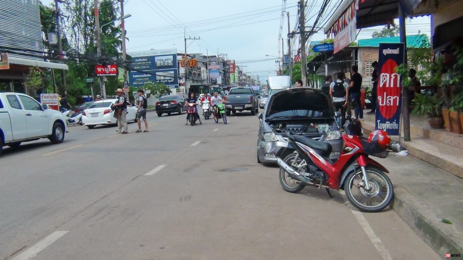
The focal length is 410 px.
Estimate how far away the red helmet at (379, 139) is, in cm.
531.6
